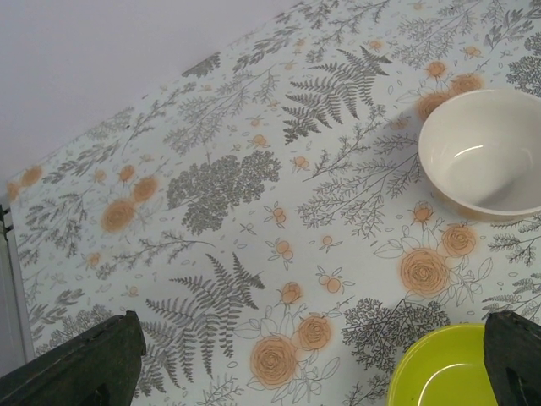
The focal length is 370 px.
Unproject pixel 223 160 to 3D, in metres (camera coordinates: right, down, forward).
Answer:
(-0.051, -0.047, 0.414)

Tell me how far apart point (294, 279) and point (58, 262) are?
265 millimetres

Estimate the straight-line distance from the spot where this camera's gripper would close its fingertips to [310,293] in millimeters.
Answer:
230

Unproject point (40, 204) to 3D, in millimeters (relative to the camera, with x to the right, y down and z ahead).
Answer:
(-275, 2, 465)

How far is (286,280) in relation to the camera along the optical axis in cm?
33.1

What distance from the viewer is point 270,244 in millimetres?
351

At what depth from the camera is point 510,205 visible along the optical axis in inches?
11.22

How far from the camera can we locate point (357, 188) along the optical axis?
350 mm

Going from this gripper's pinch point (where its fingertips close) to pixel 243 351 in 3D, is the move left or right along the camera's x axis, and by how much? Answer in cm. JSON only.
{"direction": "left", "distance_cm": 3.3}

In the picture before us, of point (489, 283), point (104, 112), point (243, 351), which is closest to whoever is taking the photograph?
point (489, 283)

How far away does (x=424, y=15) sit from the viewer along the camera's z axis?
423mm

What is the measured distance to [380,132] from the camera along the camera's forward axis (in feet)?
1.212

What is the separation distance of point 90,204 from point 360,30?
0.384 m

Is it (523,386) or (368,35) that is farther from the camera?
(368,35)

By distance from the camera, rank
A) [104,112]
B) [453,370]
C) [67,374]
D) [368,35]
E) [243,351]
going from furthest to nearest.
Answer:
[104,112]
[368,35]
[243,351]
[453,370]
[67,374]

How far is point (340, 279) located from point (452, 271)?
94 millimetres

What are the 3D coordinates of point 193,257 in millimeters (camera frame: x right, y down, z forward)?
(-75, 54, 370)

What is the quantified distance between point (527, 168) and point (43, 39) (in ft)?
1.602

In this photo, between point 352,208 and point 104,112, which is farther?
point 104,112

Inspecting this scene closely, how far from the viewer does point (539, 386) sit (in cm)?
6.8

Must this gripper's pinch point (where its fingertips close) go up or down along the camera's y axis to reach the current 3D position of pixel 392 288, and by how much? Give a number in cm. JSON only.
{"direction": "down", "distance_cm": 3.8}

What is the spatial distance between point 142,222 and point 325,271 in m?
0.207

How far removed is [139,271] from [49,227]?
0.475 ft

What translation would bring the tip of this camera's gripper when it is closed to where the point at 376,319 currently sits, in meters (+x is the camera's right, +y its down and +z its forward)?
(0.076, 0.061, 0.198)

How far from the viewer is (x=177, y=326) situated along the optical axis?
34.3 centimetres

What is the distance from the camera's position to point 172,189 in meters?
0.416

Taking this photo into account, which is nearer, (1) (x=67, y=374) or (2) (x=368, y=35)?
(1) (x=67, y=374)
